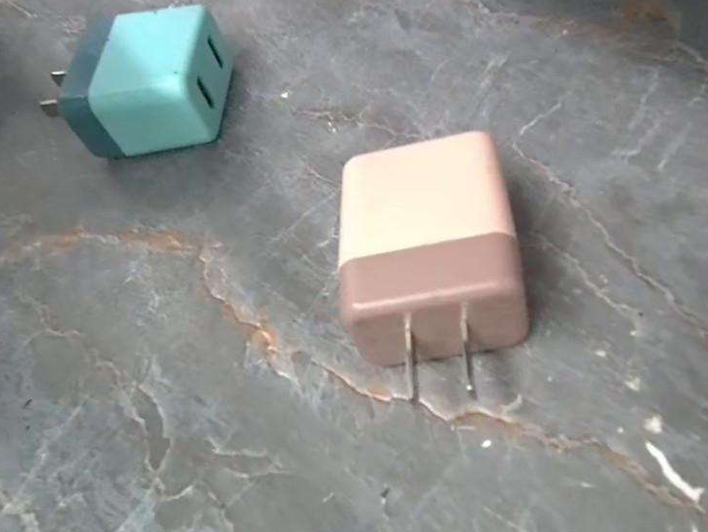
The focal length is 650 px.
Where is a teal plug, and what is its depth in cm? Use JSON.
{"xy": [146, 80], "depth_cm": 19.9}
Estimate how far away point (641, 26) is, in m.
0.199
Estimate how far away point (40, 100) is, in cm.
25.3
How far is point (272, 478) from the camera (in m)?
0.154
